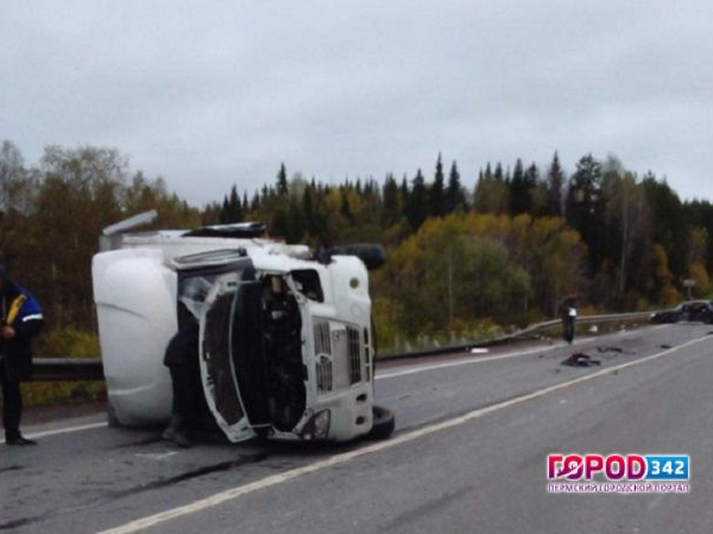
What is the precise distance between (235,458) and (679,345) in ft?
69.6

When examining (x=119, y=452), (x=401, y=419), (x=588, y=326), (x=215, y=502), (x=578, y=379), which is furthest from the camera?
(x=588, y=326)

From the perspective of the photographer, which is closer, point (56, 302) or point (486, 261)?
point (56, 302)

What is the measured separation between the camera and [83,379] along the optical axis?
35.4 ft

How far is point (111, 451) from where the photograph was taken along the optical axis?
7.97 m

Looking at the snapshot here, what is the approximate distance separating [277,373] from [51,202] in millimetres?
43992

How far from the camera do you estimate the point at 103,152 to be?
5629 centimetres

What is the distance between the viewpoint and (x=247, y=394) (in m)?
8.05

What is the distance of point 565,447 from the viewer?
8.94 metres

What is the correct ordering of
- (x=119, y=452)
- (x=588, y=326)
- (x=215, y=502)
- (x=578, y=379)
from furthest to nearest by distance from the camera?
(x=588, y=326), (x=578, y=379), (x=119, y=452), (x=215, y=502)

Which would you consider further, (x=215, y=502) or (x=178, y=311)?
(x=178, y=311)

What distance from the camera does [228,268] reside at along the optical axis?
320 inches

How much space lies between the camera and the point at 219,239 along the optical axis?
9.10m

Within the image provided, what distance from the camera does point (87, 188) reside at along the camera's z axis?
2127 inches

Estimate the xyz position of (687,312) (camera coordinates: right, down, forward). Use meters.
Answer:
(17.36, 2.40, 49.44)

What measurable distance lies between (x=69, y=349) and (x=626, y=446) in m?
16.5

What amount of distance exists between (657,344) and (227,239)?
20.6 metres

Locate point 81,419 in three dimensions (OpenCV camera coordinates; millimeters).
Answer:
(-2868, 1592, 9872)

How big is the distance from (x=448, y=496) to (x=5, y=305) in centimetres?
408

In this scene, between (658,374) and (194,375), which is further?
(658,374)

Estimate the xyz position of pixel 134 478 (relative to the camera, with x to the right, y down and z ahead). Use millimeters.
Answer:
(-1628, 1558, 6953)

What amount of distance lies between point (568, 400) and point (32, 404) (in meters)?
6.86

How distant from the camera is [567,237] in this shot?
3093 inches
